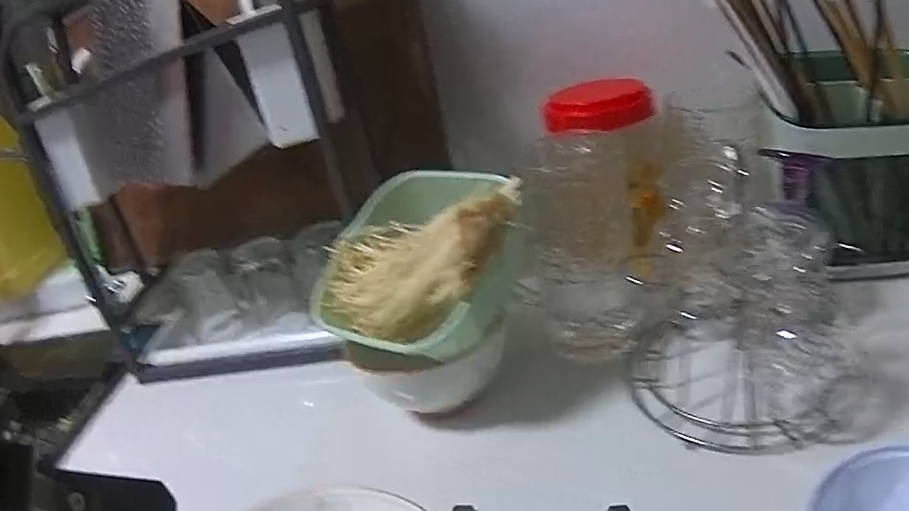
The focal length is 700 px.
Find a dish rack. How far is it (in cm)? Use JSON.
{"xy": [37, 34], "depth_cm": 44.4}
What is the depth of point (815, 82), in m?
0.47
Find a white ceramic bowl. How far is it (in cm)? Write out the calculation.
Position in the image: (422, 386)
Edge pixels: (364, 382), (500, 363)
Span in pixels = sqrt((500 - 364)^2 + (382 - 363)^2) = 137 px
True span: about 9.2 cm
Depth = focal length * true span / span in pixels = 700 * 9.2 / 137 = 47.0 cm
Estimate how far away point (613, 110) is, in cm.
51.1
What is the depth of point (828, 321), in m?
0.36
